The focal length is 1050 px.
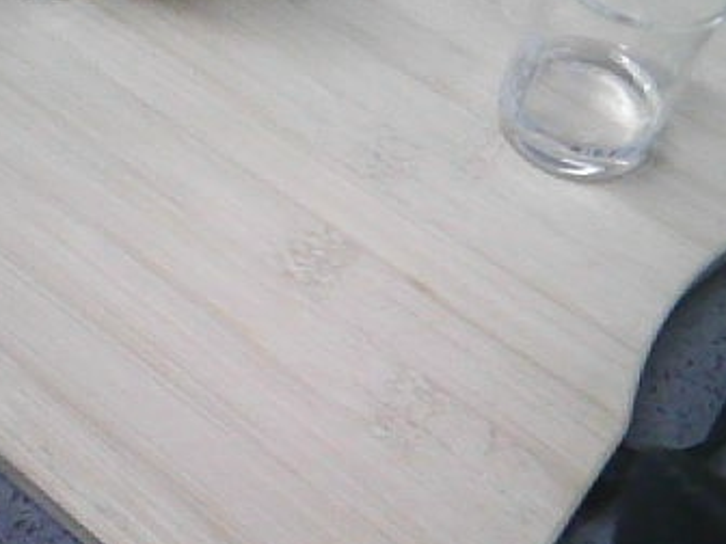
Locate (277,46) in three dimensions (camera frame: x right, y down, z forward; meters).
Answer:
(-0.025, -0.067, 0.311)

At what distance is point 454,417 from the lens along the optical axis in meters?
0.25

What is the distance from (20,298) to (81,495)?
53mm

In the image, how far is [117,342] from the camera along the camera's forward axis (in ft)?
0.82

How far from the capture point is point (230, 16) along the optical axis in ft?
1.03

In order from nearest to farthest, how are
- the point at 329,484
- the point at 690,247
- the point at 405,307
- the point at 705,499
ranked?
the point at 705,499, the point at 329,484, the point at 405,307, the point at 690,247

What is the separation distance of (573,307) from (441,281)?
0.03m

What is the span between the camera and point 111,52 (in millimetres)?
301

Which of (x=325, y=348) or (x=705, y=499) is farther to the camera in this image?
(x=325, y=348)

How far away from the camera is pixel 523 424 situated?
0.837 feet

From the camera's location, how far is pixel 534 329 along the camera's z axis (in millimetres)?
270

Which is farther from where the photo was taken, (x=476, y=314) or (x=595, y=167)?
(x=595, y=167)

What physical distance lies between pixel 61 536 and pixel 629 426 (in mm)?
137

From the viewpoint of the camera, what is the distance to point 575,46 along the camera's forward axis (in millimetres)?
268

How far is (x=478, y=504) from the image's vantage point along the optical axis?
24.2cm

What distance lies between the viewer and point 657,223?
0.29m

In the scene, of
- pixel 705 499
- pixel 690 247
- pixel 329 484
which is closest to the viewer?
pixel 705 499

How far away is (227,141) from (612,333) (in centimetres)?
11.2

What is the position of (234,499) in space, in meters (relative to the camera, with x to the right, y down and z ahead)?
(-0.028, 0.050, 0.233)

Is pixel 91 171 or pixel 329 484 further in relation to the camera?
pixel 91 171

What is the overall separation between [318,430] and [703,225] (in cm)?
12.4

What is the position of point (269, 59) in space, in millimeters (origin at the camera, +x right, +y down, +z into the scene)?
(-28, -63, 308)

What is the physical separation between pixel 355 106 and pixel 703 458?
0.13 meters
